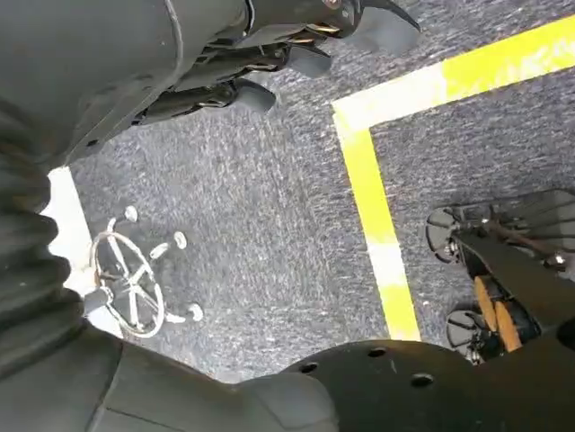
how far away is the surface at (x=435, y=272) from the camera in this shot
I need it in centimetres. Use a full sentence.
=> The range from the camera to the surface at (x=435, y=272) is 68.2 centimetres.
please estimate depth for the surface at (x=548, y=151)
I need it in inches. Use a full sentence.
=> Looking through the camera, the surface at (x=548, y=151) is about 20.6 inches away.
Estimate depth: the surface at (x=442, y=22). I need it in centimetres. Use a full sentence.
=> Measured from the camera, the surface at (x=442, y=22) is 56.6 centimetres away.
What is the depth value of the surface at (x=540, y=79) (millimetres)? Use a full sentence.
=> The distance between the lens and the surface at (x=540, y=79) is 509 millimetres.
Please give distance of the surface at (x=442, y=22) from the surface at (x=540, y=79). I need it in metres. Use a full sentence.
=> Between the surface at (x=442, y=22) and the surface at (x=540, y=79), the distance is 0.167 metres.
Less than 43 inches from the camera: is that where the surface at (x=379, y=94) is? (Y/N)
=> Y
